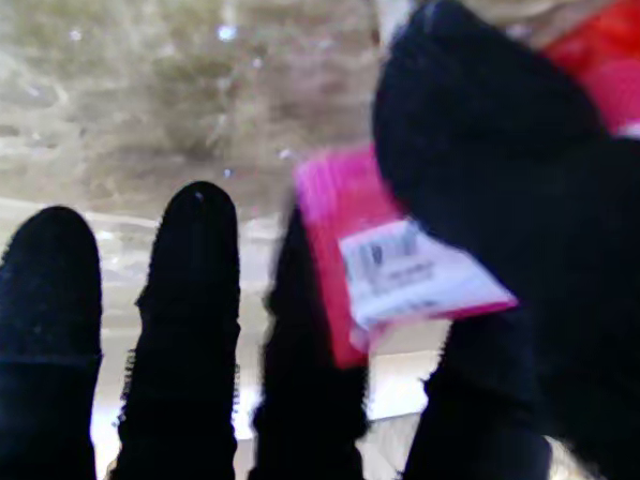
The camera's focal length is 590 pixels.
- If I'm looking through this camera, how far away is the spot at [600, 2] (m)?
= 0.08
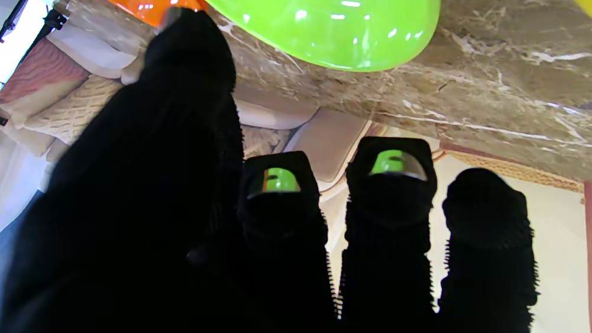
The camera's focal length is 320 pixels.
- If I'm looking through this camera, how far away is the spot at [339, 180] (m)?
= 0.41
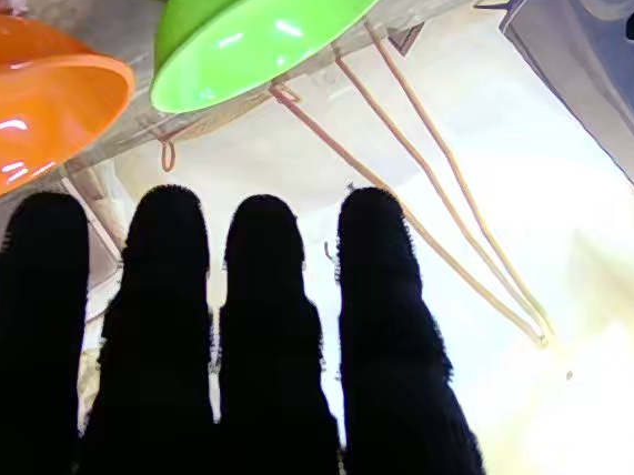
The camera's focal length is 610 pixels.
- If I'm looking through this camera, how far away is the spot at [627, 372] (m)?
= 0.81
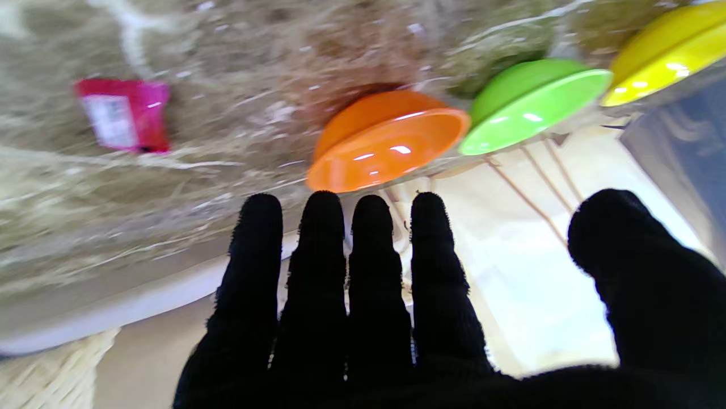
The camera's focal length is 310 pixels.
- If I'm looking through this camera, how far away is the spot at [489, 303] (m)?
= 0.56
